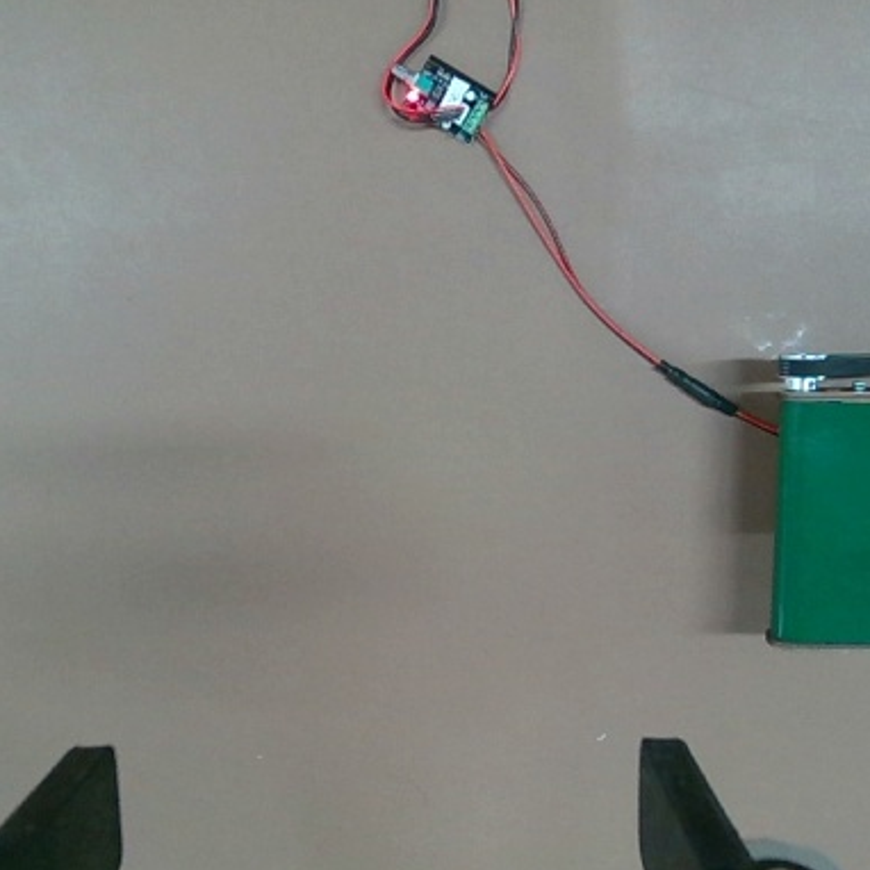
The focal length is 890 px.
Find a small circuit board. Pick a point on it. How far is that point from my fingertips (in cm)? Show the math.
Where the fingertips would meet: pixel (384, 762), depth ≈ 16.4 cm
Small circuit board: pixel (445, 87), depth ≈ 55.0 cm
Ahead = object depth - fingertip depth = 55.0 - 16.4 = 38.6 cm
Right of the fingertips ≈ 1.4 cm
Down from the fingertips ≈ -27.5 cm
Distance = √(ahead² + right² + down²) = √(38.6² + 1.4² + (-27.5)²) = 47.4 cm
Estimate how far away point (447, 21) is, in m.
0.552
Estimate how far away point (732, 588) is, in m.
0.604
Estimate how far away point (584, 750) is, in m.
0.631
